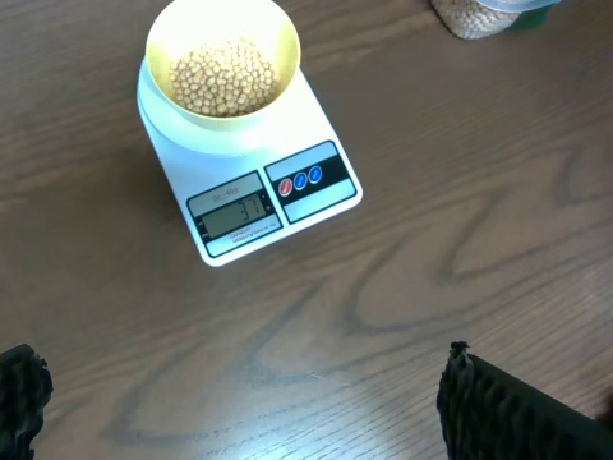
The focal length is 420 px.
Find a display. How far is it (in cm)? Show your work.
Position in the image: (243, 211)
Edge pixels: (206, 228), (261, 204)
Span in the image = sqrt((261 - 206)^2 + (228 - 204)^2) = 60 px
Actual span ≈ 5.1 cm
Depth = focal length * actual span / span in the image = 420 * 5.1 / 60 = 35.7 cm
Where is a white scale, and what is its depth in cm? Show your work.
Position in the image: (263, 180)
Edge pixels: (164, 171), (318, 104)
Span in the image = sqrt((318 - 164)^2 + (171 - 104)^2) = 168 px
Actual span ≈ 14.9 cm
Depth = focal length * actual span / span in the image = 420 * 14.9 / 168 = 37.2 cm
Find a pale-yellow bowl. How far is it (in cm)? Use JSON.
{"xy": [196, 23], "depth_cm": 34.1}
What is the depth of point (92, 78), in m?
0.403
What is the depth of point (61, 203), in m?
0.371
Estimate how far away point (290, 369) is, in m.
0.340
